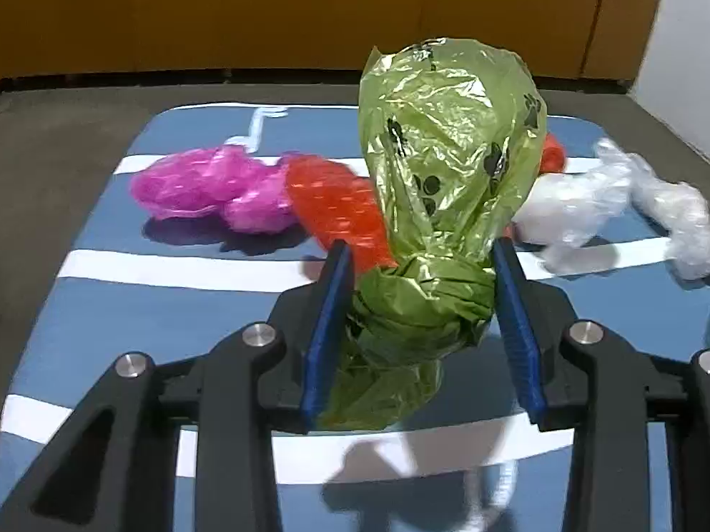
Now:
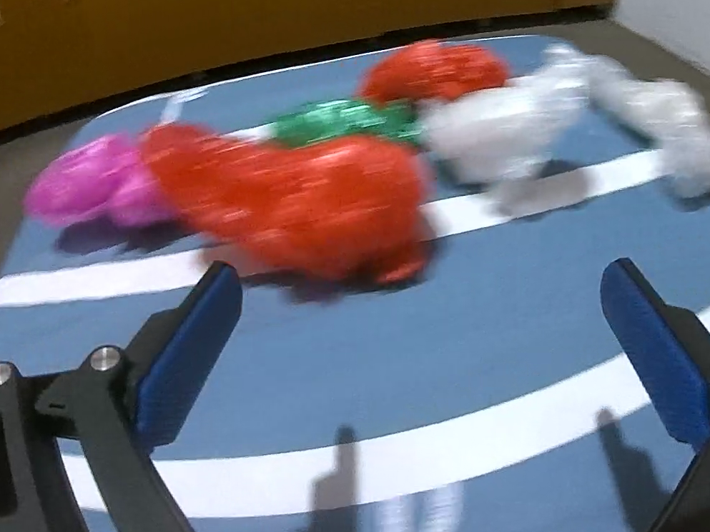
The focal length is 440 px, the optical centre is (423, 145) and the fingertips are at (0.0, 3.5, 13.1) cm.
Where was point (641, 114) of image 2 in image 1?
[663, 209]
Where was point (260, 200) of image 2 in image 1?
[380, 235]
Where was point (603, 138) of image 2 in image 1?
[630, 223]
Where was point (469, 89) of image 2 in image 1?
[543, 170]
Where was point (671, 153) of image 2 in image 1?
[679, 243]
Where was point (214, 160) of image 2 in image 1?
[352, 196]
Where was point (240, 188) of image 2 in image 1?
[368, 223]
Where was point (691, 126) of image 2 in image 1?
[699, 226]
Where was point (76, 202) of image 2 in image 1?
[187, 200]
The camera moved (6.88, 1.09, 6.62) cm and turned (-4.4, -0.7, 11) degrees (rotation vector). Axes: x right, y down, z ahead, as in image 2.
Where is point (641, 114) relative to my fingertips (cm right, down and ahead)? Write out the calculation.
Same point in image 1: (663, 209)
Lens distortion: too large to triangulate
Estimated depth ≈ 29.1 cm
Right of the camera ≈ 15.8 cm
Down from the camera ≈ -2.2 cm
Offset = (right, down, depth) − fingertips = (15.8, -2.2, 29.1) − (0.0, 3.5, 13.1) = (15.8, -5.7, 16.0) cm
Between the fingers? no
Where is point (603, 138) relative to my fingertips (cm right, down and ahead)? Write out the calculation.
Same point in image 1: (630, 223)
Lens distortion: too large to triangulate
Estimated depth ≈ 31.4 cm
Right of the camera ≈ 13.7 cm
Down from the camera ≈ -0.5 cm
Offset = (right, down, depth) − fingertips = (13.7, -0.5, 31.4) − (0.0, 3.5, 13.1) = (13.7, -4.0, 18.3) cm
Between the fingers? no
